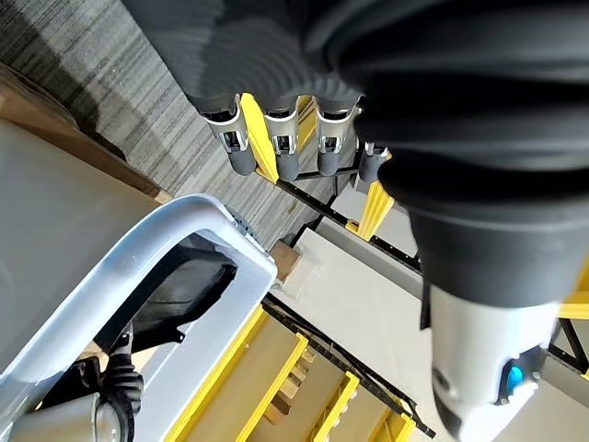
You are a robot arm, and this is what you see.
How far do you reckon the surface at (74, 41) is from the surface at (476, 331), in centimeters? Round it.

Approximately 70 centimeters

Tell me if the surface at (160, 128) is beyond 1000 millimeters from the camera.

No

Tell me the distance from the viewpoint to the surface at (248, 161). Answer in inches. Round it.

Approximately 7 inches

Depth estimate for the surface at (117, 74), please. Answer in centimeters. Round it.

Approximately 57 centimeters

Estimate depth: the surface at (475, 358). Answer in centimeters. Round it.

Approximately 7 centimeters

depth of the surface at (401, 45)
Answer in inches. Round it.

Approximately 2 inches

